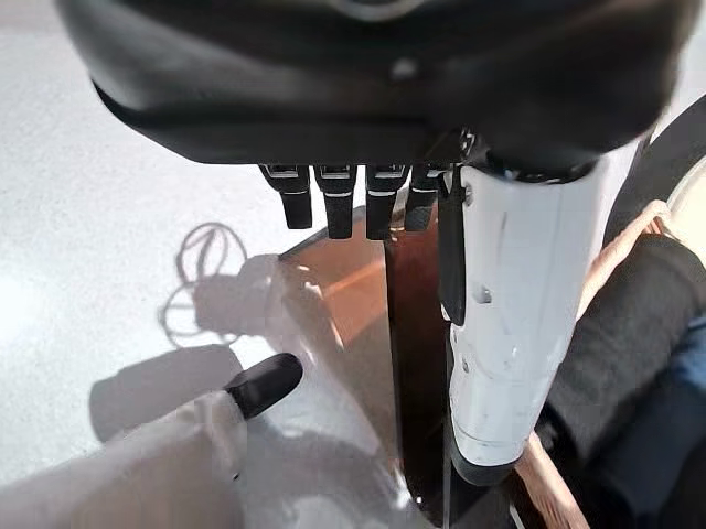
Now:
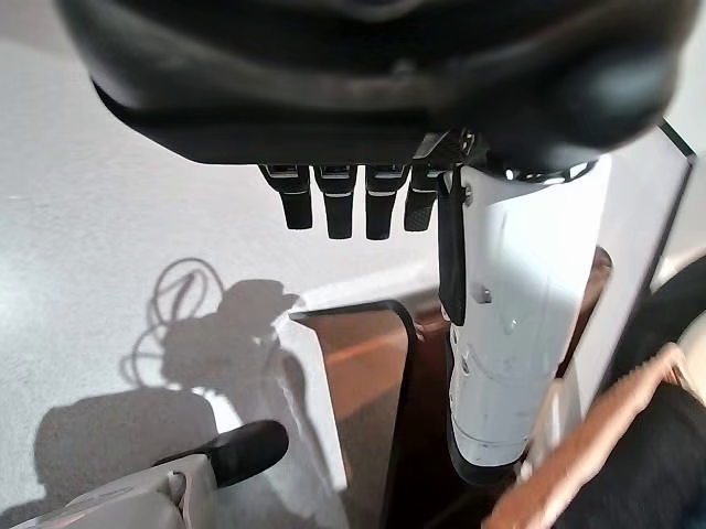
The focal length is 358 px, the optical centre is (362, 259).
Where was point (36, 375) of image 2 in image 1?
[49, 353]
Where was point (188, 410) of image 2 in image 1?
[202, 359]
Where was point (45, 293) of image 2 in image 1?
[32, 277]
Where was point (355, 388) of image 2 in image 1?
[357, 312]
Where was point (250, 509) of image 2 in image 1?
[281, 432]
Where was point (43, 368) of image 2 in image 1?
[53, 346]
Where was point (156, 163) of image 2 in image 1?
[104, 127]
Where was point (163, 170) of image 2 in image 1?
[114, 132]
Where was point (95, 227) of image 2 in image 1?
[61, 204]
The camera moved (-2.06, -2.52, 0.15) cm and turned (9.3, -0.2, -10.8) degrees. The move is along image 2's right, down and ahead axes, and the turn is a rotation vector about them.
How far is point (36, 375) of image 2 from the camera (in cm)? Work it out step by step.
Same point in image 1: (49, 353)
Lens distortion: small
Corrected for the turn = (49, 353) rotated by (-9.3, 0.2, 10.8) degrees = (19, 353)
Parallax in y = 353 - 375 = -22 px
Pixels from centre = 353 - 259 = 94 px
Depth = (focal length * move down - pixels from centre * move ahead) / parallax = (358 * (-2.52) - 94 * 0.15) / (-22) = (-902.16 - 14.1) / (-22) = -916.26 / (-22) = 41.6 cm
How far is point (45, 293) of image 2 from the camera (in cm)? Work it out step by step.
Same point in image 1: (32, 277)
Lens distortion: small
Corrected for the turn = (32, 277) rotated by (-9.3, 0.2, 10.8) degrees = (29, 273)
Parallax in y = 273 - 293 = -20 px
Pixels from centre = 273 - 259 = 14 px
Depth = (focal length * move down - pixels from centre * move ahead) / parallax = (358 * (-2.52) - 14 * 0.15) / (-20) = (-902.16 - 2.1) / (-20) = -904.26 / (-20) = 45.2 cm
